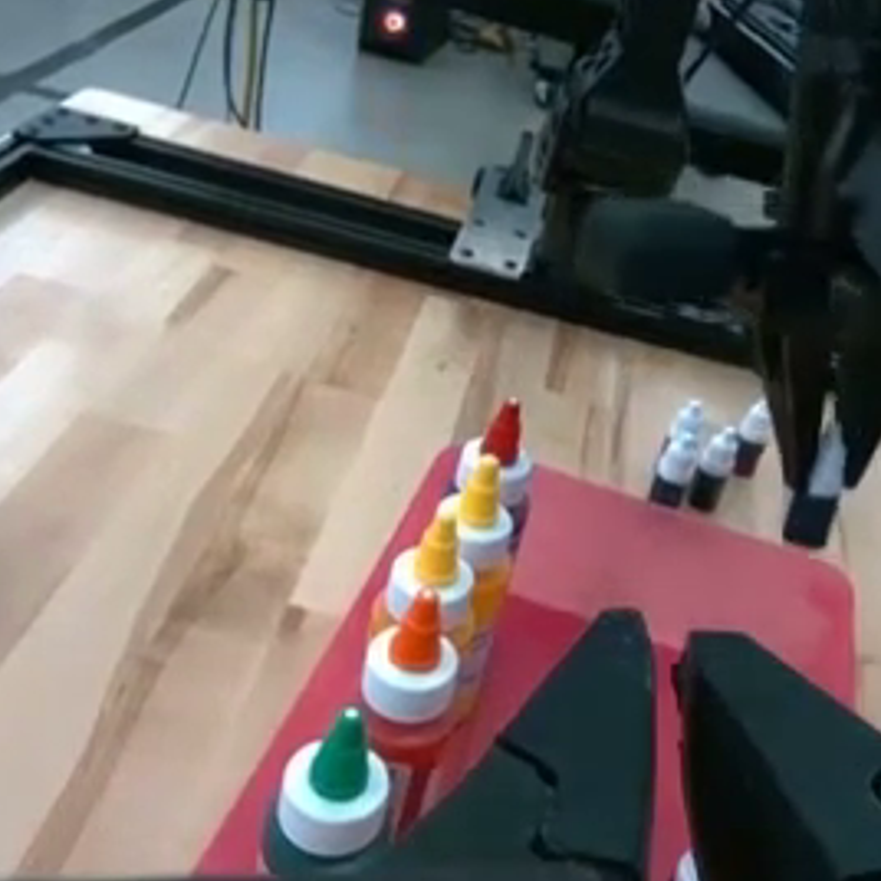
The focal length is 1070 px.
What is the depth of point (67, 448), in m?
0.49
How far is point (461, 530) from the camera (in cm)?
36.4
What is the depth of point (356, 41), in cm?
376.3
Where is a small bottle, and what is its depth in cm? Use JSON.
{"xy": [327, 826], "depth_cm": 26.4}
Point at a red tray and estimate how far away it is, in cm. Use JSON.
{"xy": [632, 553], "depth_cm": 53.3}
